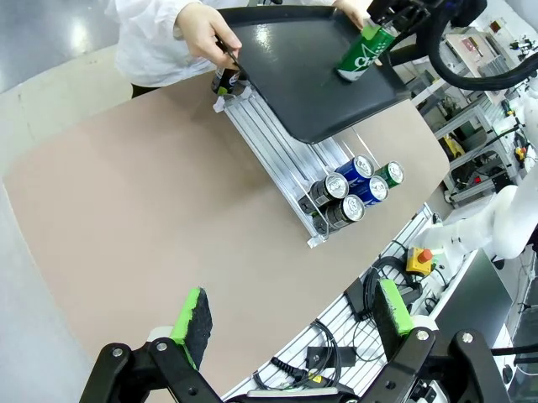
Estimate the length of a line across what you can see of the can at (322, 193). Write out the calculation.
Actual size: about 5.0 cm
Edge pixels: (316, 181), (328, 203)
Size in pixels = sqrt((328 - 316)^2 + (203 - 181)^2) = 25 px
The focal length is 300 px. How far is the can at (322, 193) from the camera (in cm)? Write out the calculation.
Distance from the camera = focal length * actual size / size in pixels = 300 * 5.0 / 25 = 60.0 cm
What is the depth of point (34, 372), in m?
0.886
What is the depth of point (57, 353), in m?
0.968
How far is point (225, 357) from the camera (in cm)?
50.5
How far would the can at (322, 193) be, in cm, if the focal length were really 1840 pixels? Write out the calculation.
Distance from the camera = focal length * actual size / size in pixels = 1840 * 5.0 / 25 = 368.0 cm
